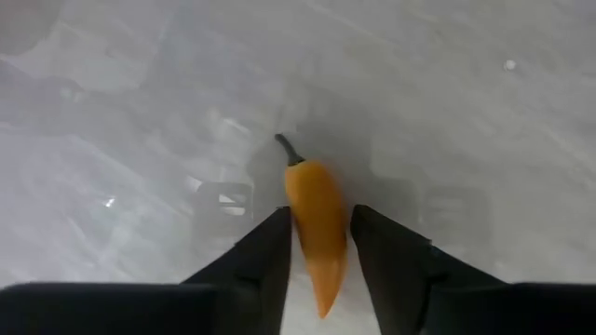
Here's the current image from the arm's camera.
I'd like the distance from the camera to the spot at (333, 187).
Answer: 0.096 meters.
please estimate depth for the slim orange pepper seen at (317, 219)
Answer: Roughly 0.095 meters.
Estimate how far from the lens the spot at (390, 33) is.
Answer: It's roughly 0.100 meters from the lens.
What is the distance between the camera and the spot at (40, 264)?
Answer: Approximately 0.115 meters.
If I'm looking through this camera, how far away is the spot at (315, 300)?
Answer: Estimated at 0.107 meters.
